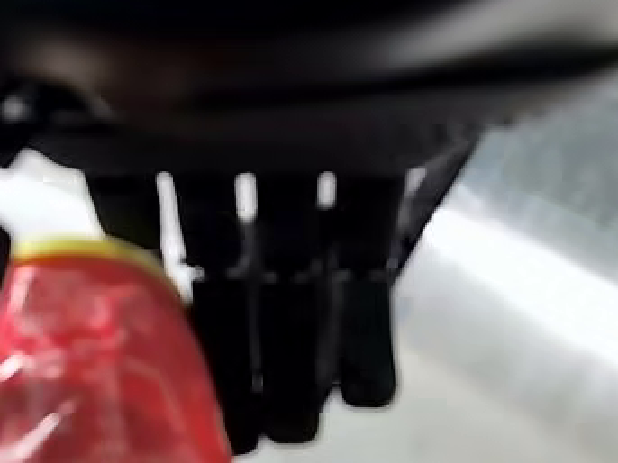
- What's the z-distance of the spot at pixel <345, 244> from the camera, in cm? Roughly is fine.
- 12cm
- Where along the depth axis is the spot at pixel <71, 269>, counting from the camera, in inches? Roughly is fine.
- 4in
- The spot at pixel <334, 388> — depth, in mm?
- 132mm
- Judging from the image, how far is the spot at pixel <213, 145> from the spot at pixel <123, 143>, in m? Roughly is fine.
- 0.01m
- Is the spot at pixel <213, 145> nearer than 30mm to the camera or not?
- nope
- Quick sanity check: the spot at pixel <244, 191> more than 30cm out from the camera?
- nope
